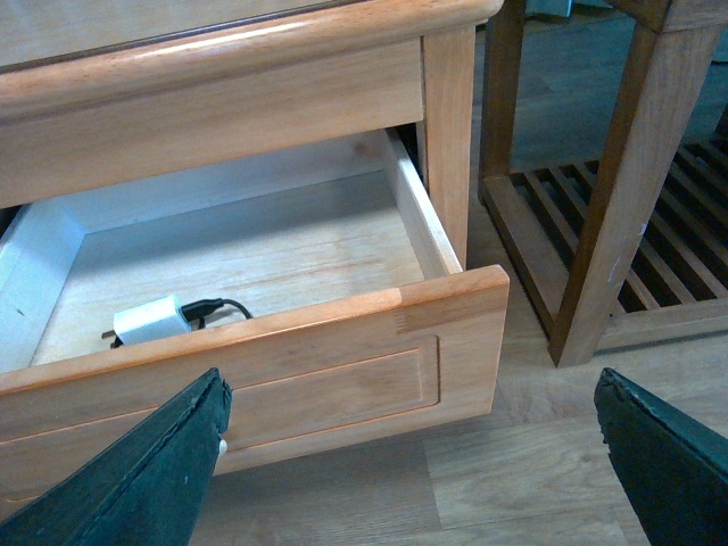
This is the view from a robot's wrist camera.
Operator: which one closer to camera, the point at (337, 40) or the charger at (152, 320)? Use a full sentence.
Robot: Of the point at (337, 40) and the charger at (152, 320), the shallower in depth is the point at (337, 40).
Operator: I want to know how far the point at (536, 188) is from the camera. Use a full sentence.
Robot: Measured from the camera, the point at (536, 188) is 834 mm away.
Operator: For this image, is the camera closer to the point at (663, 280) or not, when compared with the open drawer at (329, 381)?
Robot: No.
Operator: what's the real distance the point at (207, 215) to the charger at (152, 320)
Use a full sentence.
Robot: Between the point at (207, 215) and the charger at (152, 320), the distance is 172 mm.
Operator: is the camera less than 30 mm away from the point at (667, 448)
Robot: No.
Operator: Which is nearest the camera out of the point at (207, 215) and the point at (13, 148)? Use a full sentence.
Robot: Of the point at (207, 215) and the point at (13, 148), the camera is closer to the point at (13, 148).
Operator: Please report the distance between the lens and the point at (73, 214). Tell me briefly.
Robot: The depth of the point at (73, 214) is 478 mm.
